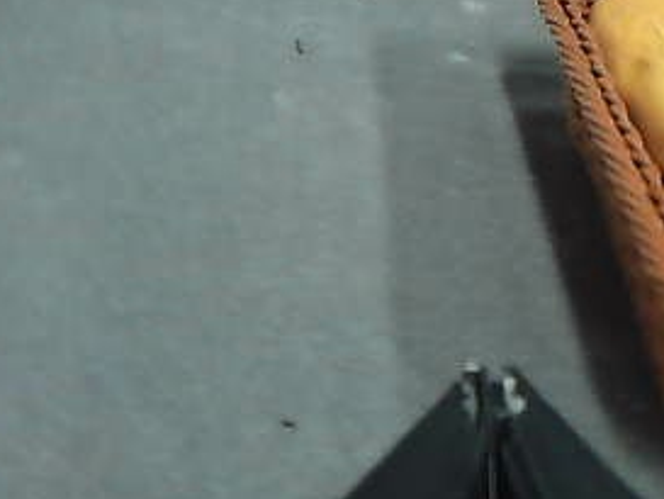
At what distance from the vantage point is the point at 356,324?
341 mm

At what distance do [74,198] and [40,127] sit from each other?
0.043 m

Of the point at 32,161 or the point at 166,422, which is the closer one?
the point at 166,422

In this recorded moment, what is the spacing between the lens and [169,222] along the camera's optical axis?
0.368 m

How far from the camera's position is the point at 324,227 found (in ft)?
1.242

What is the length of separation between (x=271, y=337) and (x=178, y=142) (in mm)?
107

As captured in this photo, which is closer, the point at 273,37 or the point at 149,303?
the point at 149,303

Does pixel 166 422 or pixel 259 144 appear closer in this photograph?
pixel 166 422

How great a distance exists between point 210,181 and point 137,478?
13.5cm

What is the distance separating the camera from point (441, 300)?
35.6 cm

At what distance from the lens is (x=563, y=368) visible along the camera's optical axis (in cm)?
33.8

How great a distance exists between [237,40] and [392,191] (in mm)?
122

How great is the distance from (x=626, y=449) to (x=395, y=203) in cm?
12.8

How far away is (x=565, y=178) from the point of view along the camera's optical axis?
16.87 inches

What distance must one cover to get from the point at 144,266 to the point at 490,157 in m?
0.152

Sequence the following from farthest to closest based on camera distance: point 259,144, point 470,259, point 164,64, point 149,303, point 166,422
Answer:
point 164,64 > point 259,144 > point 470,259 > point 149,303 > point 166,422

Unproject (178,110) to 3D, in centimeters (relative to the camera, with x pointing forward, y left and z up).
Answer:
(42.7, 5.7, 5.3)

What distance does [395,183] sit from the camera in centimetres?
40.9

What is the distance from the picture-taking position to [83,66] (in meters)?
0.442

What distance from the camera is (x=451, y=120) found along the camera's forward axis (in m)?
0.454

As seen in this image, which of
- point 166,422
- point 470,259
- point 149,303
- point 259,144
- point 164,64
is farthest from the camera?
point 164,64

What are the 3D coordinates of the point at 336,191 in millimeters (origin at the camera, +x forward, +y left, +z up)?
(398, -2, 21)

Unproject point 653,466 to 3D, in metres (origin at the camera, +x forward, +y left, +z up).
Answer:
(0.310, -0.091, -0.062)
